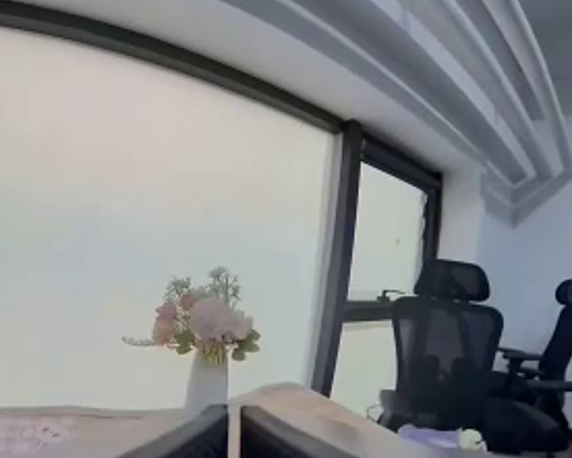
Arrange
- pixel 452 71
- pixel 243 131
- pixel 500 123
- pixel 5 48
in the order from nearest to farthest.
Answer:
1. pixel 5 48
2. pixel 243 131
3. pixel 452 71
4. pixel 500 123

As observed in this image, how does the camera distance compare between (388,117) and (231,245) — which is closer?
(231,245)

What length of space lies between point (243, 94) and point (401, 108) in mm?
662

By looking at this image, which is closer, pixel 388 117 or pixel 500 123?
pixel 388 117

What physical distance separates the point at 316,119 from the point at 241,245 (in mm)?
660

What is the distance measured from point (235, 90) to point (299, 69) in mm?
256

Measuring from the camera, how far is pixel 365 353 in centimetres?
158.2

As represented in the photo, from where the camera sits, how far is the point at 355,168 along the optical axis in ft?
4.840

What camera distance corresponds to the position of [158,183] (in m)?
0.990

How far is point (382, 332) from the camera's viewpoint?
5.466 ft

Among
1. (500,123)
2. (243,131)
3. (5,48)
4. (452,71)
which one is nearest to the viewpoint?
(5,48)

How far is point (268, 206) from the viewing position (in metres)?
1.269

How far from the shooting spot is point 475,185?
1.882 m

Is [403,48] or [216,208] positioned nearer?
[216,208]

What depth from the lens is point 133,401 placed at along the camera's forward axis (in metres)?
0.919

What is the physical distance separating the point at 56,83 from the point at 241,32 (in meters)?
0.604

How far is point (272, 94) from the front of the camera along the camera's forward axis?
47.91 inches

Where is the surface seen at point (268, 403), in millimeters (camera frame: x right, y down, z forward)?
(-34, 440, 722)

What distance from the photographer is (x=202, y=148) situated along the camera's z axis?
1091mm

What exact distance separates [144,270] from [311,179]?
83.0cm

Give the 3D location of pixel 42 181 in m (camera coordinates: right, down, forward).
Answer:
(-0.718, -0.156, 0.761)

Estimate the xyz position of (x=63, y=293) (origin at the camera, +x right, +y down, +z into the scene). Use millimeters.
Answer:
(-678, 193, 795)

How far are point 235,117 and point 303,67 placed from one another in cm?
31.6
